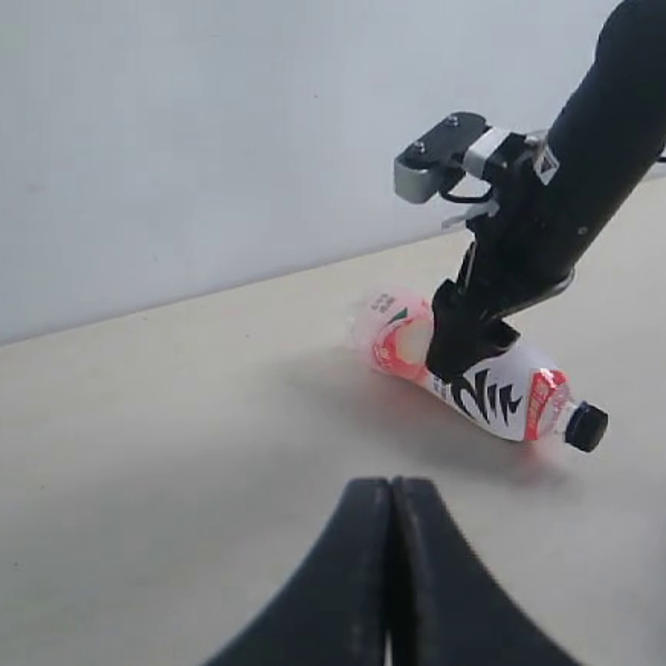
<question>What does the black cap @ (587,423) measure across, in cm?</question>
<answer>2.4 cm</answer>
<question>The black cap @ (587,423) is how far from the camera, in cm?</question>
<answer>49.8 cm</answer>
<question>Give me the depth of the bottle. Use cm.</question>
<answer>50.1 cm</answer>
